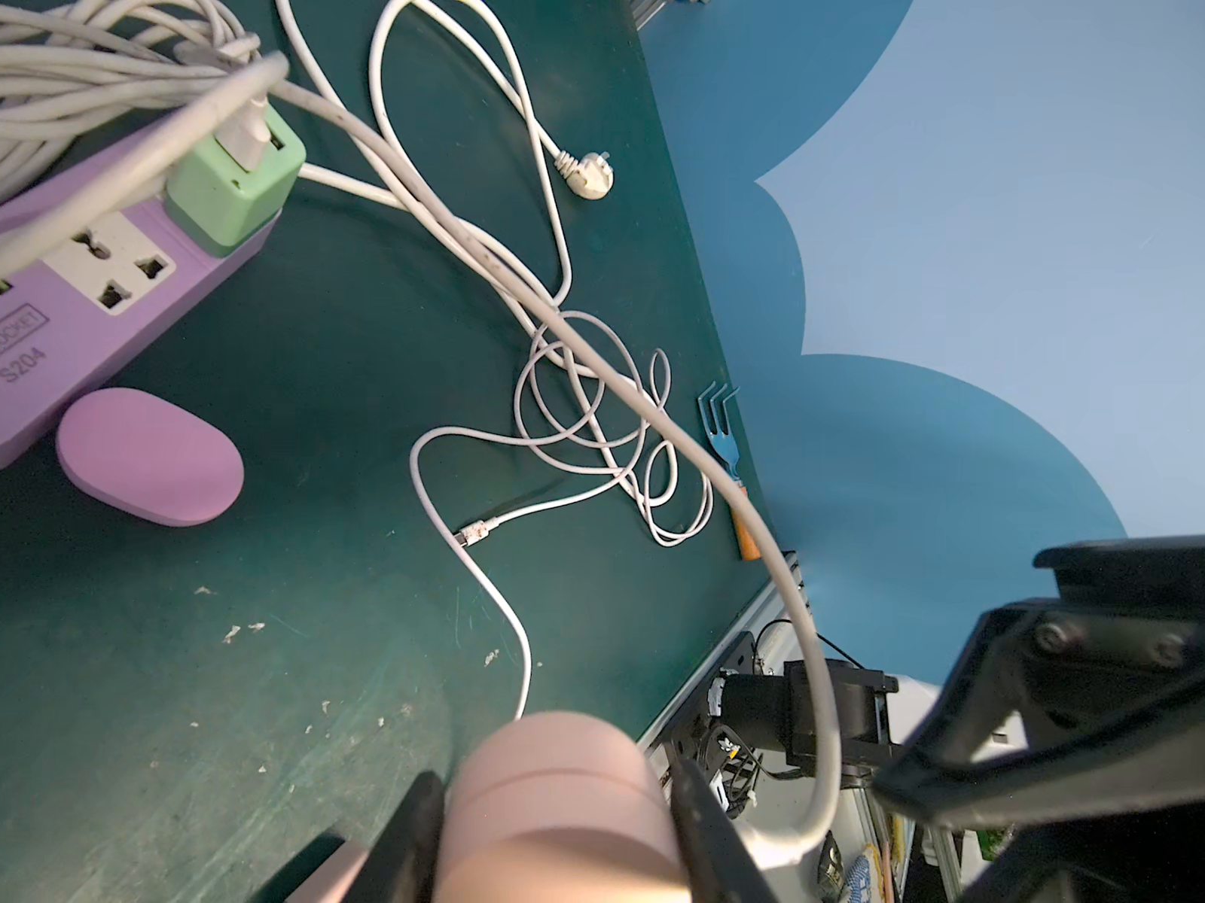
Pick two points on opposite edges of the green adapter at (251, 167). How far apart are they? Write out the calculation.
Actual size ≈ 5.4 cm
Endpoints: (184, 225), (293, 132)
Apparent size = √((293 - 184)² + (225 - 132)²) = 143 px
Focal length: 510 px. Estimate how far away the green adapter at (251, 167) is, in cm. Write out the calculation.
Depth = focal length × actual size / apparent size = 510 × 5.4 / 143 = 19.3 cm
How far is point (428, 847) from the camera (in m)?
0.079
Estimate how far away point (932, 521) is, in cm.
59.9
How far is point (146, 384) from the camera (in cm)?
21.1
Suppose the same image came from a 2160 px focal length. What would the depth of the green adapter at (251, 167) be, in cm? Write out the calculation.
Depth = focal length × actual size / apparent size = 2160 × 5.4 / 143 = 81.6 cm
